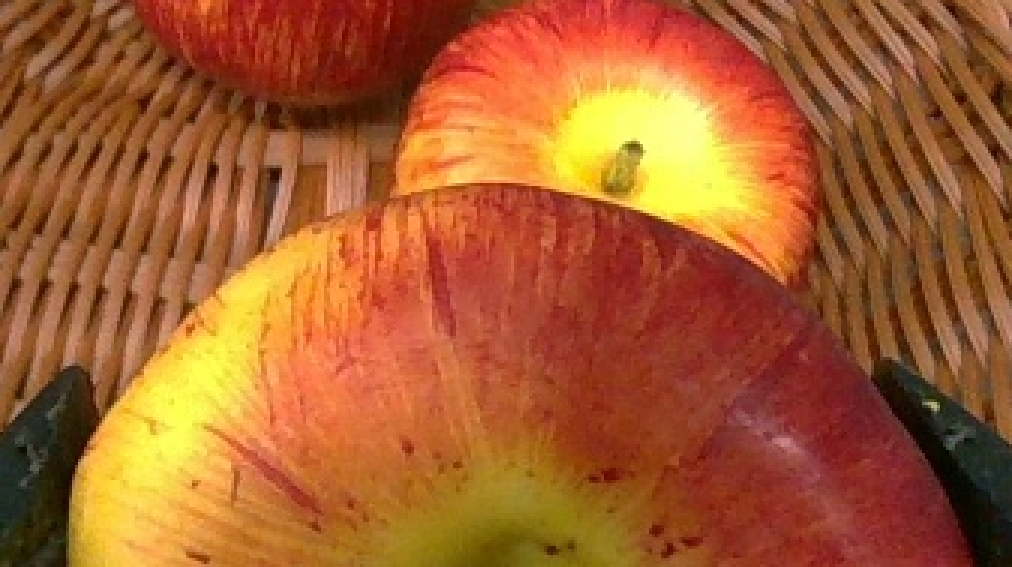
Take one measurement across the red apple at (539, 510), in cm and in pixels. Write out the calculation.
Actual size ≈ 5.8 cm
Edges: (73, 510), (950, 510)
Apparent size = 950 - 73 = 877 px
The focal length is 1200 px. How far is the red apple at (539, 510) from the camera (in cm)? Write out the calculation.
Distance from the camera = focal length × actual size / apparent size = 1200 × 5.8 / 877 = 7.9 cm
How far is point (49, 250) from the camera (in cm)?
22.9
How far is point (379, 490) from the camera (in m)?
0.075
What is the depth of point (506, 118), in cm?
17.8
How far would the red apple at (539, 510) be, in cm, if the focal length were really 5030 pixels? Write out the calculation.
Distance from the camera = focal length × actual size / apparent size = 5030 × 5.8 / 877 = 33.3 cm
